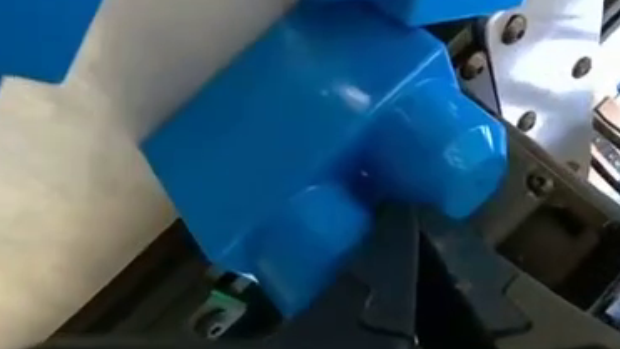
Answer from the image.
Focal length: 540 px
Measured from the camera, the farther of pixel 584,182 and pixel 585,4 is pixel 585,4.
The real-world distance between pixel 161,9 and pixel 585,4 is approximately 12.2 cm.
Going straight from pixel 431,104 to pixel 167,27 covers 5.3 cm.
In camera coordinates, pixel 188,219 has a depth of 10.9 cm.
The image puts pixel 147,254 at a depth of 14.5 cm.
